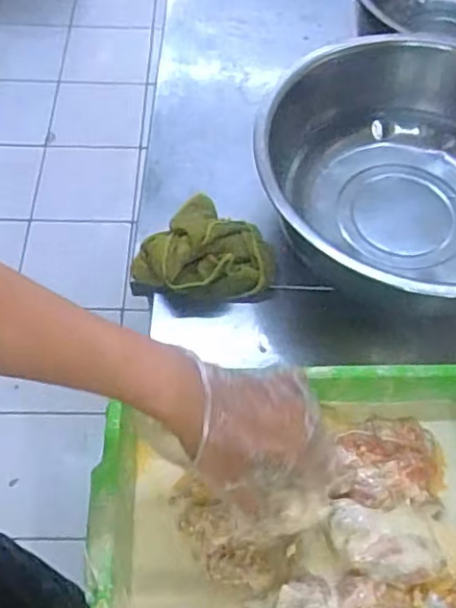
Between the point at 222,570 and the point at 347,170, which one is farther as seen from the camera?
the point at 347,170

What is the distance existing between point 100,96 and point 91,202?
360 millimetres

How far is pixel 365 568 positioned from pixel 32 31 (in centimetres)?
230.9

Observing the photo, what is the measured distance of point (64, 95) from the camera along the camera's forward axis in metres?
2.110

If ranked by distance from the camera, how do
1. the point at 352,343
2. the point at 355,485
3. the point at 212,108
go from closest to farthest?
the point at 355,485, the point at 352,343, the point at 212,108

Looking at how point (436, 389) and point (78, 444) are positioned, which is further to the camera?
point (78, 444)

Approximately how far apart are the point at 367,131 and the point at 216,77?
0.262 meters

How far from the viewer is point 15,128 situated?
2038 millimetres

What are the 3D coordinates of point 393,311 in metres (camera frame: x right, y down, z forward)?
(0.193, 0.009, 0.710)

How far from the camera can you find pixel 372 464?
1.778ft

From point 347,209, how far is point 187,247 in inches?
8.51

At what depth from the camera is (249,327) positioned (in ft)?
2.382

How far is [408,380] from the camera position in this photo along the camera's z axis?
0.548 meters

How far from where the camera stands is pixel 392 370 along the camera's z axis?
1.796 ft

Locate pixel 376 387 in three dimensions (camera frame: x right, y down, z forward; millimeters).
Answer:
(136, 76, 556)

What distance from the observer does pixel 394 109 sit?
2.639 feet

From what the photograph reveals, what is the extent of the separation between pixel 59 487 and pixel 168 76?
37.92 inches

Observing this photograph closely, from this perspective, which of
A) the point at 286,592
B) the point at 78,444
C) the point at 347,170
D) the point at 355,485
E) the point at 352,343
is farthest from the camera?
the point at 78,444

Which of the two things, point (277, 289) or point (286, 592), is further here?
point (277, 289)

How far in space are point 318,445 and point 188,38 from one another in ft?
2.352

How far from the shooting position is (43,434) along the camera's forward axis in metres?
1.506

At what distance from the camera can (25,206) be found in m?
2.064

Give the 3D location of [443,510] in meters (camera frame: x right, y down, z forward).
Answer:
(0.187, 0.179, 0.523)
